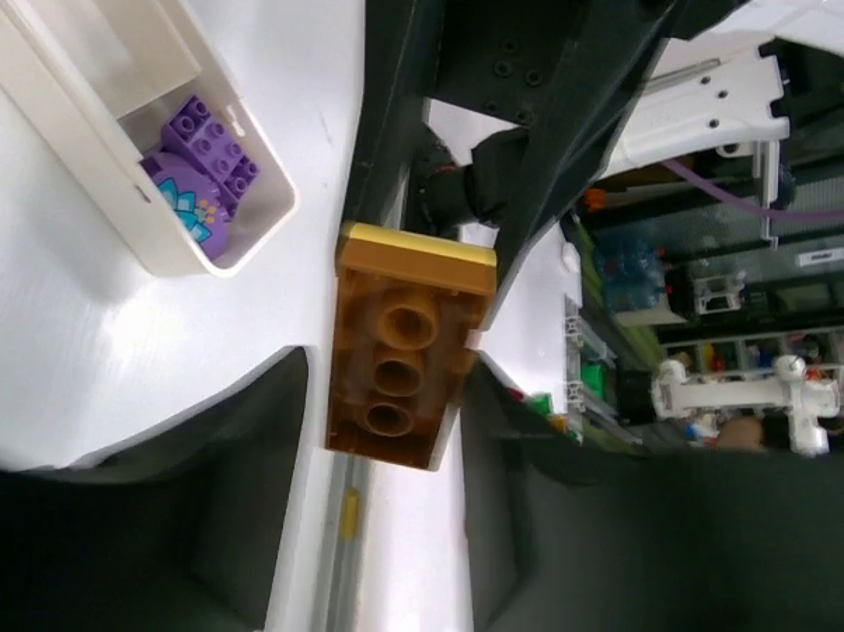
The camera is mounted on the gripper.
Input: What's the approach-axis offset to the white container seen at (94,44) from the fingertips? Reply in plain English.
Output: 24.2 cm ahead.
Input: Tell me the sideways offset of the white container seen at (94,44) relative to the end effector. Reply in plain English.
Output: Probably 17.6 cm to the left.
Input: How far do I shift left or right to line up with the orange lego seen at (415,292)? Reply in plain English.
Output: About 1.0 cm to the right.
